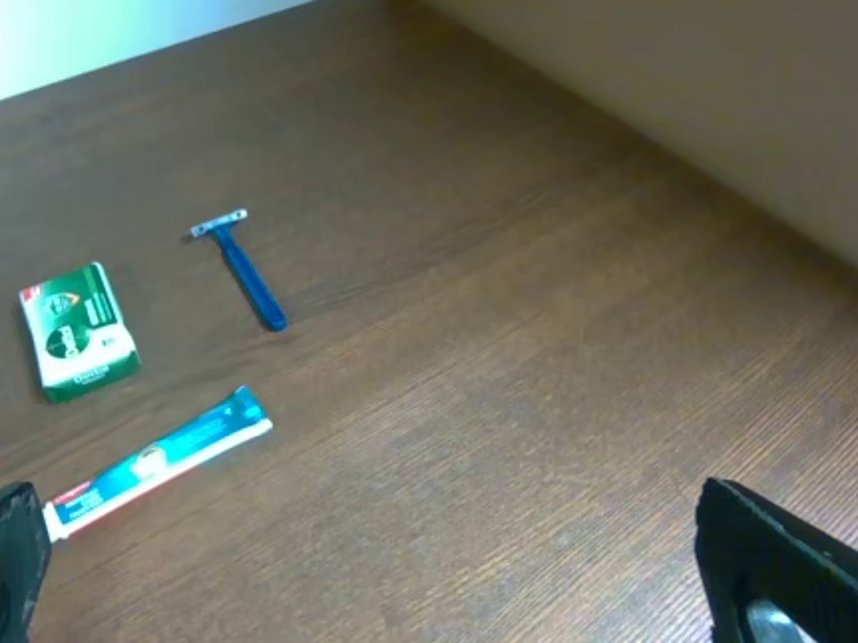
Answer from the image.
### Moving a pointer leftward across the image, is the green packet at (84, 345) reached after the toothpaste tube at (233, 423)? Answer in JSON.
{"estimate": "yes"}

### Suppose two grippers wait at opposite side edges of the image. Which one, left or right, has the longer reach to the toothpaste tube? Answer in JSON.
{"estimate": "right"}

### A vertical line starts at the photo's centre and slides sideways. To reach a side edge without ever crossing the green packet at (84, 345), which way should it slide, left or right? Answer in JSON.
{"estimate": "right"}

